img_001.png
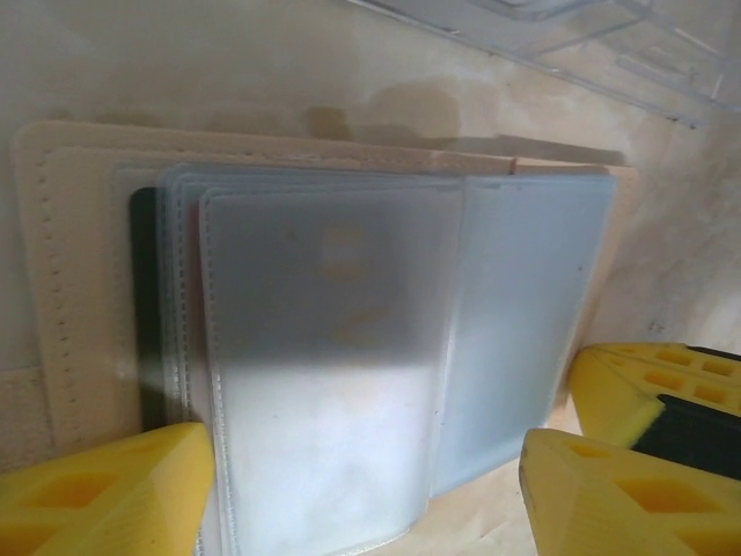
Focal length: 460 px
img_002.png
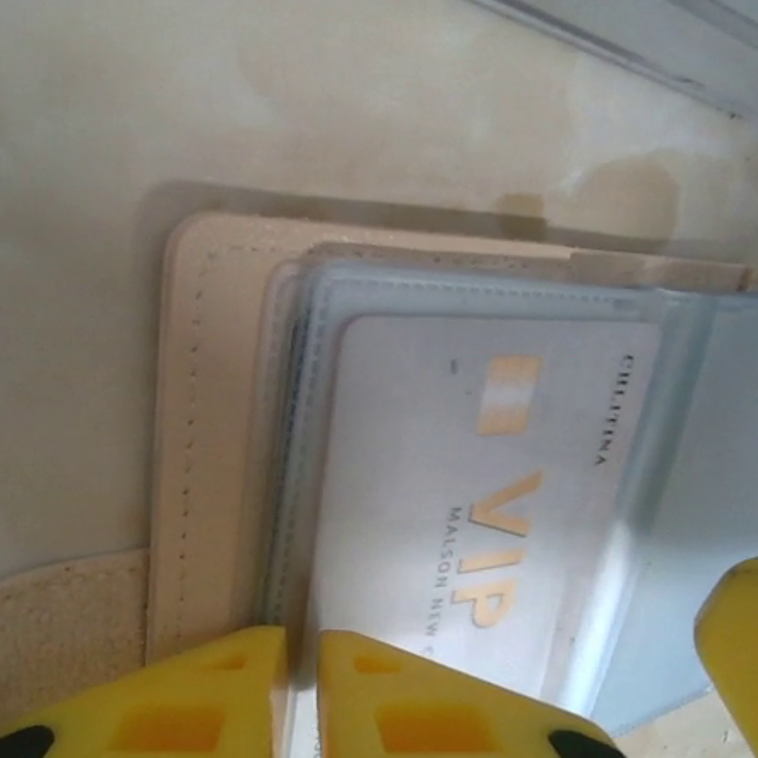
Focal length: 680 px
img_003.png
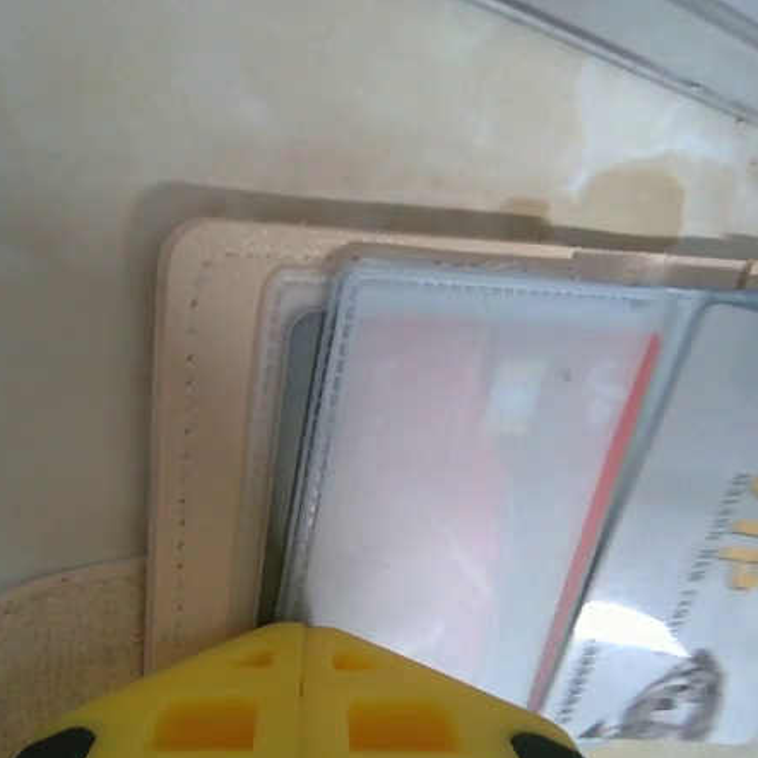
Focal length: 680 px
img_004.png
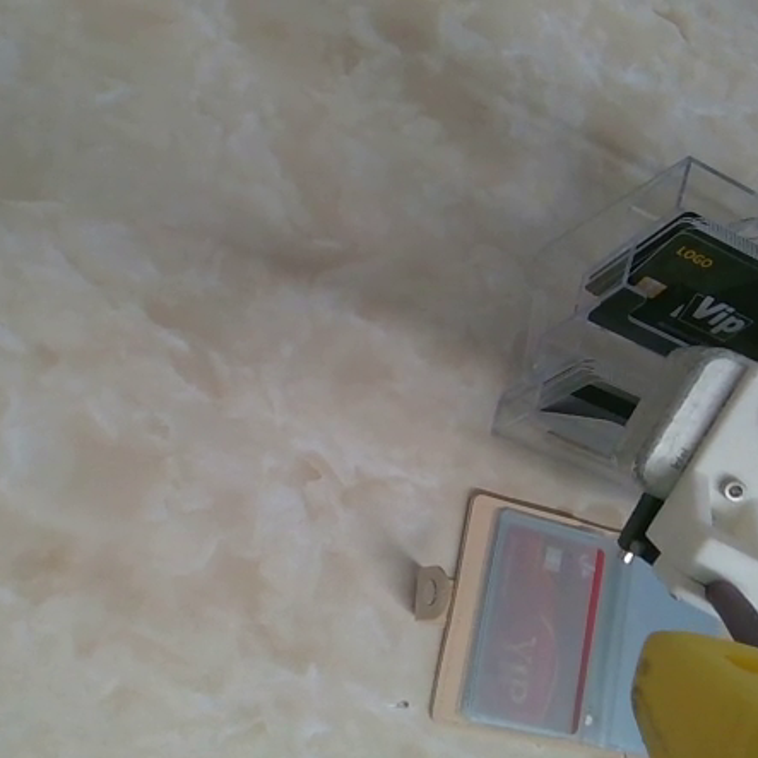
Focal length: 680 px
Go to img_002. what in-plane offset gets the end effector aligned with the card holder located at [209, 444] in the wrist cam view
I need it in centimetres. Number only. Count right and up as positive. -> (-1.2, 3.2)
